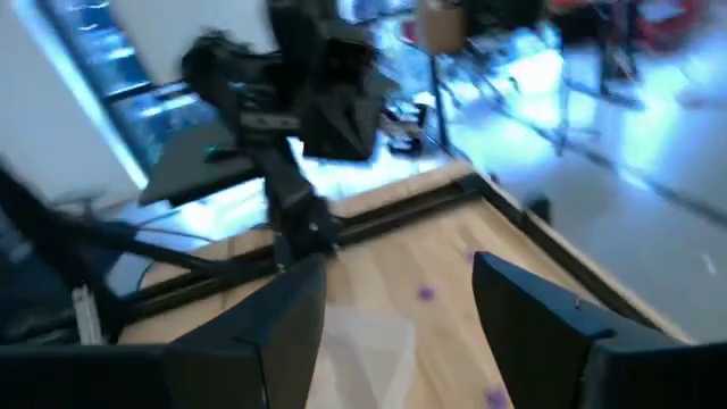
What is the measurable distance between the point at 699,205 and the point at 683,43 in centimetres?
262.5

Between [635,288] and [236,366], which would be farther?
[635,288]

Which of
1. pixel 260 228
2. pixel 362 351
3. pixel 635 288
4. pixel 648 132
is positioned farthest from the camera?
pixel 648 132

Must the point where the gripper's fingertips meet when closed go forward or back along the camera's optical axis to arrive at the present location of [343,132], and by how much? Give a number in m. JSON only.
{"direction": "forward", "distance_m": 0.190}

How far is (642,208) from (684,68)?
6.654 feet

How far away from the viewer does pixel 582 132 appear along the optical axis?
254.0 centimetres

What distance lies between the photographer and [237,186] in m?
1.015

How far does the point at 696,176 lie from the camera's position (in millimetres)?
1909

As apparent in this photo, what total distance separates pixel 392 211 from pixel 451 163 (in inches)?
8.56

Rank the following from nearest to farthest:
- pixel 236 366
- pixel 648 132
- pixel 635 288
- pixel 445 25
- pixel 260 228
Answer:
1. pixel 236 366
2. pixel 260 228
3. pixel 635 288
4. pixel 445 25
5. pixel 648 132

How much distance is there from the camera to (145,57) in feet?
8.407

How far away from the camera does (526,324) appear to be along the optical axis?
0.251ft

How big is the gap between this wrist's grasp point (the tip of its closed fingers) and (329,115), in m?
0.222

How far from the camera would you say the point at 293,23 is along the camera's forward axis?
356 mm

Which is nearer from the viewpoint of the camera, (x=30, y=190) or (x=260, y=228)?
(x=30, y=190)

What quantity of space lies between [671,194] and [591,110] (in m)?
1.157

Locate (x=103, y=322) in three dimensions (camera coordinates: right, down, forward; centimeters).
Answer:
(-46.5, 20.6, 63.6)

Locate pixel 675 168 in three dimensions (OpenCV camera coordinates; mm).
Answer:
(1666, -192, 1998)

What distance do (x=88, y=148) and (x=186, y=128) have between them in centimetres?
220.4

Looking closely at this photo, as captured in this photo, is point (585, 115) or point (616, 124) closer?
point (616, 124)

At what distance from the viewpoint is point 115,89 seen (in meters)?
2.987

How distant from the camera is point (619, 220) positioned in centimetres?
177.6

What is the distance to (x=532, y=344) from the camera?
0.245ft

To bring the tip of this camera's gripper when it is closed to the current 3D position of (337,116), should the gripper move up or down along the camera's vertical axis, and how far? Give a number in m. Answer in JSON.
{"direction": "up", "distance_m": 0.091}

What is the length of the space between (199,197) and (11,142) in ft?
9.082

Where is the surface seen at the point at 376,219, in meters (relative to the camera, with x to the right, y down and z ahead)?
(0.012, 0.032, 0.740)

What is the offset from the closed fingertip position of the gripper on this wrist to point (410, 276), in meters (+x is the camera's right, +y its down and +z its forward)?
(0.055, 0.101, 0.497)
